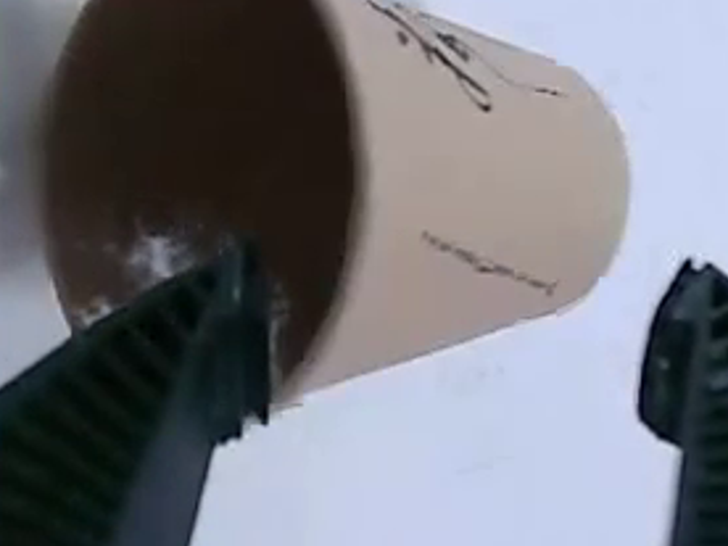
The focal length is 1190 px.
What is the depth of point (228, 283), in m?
0.13
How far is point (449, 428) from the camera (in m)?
0.27
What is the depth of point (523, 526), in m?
0.29
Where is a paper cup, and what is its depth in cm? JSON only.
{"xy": [423, 175], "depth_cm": 15.3}
